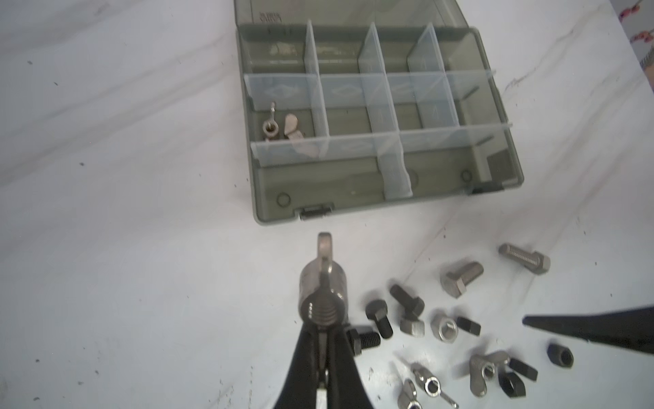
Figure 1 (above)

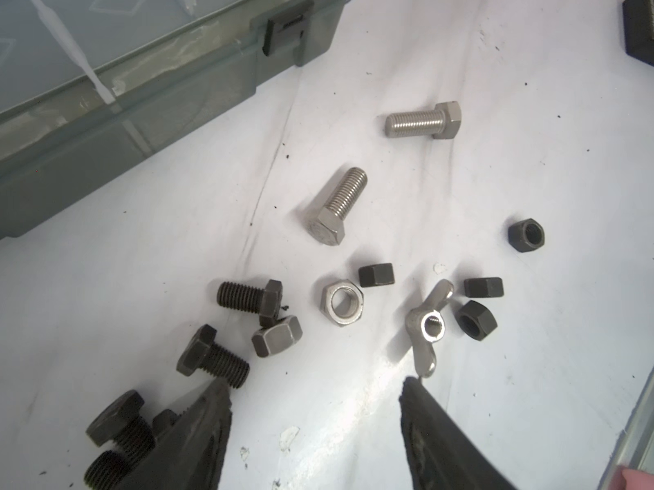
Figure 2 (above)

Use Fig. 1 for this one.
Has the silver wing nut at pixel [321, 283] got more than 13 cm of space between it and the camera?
No
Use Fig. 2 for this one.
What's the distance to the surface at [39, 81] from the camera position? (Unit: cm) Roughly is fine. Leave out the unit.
14
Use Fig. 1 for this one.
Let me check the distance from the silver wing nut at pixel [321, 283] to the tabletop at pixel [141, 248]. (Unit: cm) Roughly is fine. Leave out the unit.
23
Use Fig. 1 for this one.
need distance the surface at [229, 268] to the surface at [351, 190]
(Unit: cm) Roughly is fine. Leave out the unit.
15
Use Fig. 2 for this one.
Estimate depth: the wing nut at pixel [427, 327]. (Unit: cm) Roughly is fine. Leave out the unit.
17
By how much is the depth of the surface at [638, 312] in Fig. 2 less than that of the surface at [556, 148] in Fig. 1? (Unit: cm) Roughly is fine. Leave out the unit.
10
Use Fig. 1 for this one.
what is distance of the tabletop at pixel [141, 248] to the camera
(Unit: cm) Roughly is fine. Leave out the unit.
23
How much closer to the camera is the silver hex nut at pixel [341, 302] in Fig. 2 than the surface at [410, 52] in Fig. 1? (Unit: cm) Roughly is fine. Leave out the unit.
13
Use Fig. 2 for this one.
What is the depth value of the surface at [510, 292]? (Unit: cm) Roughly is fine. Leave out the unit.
21
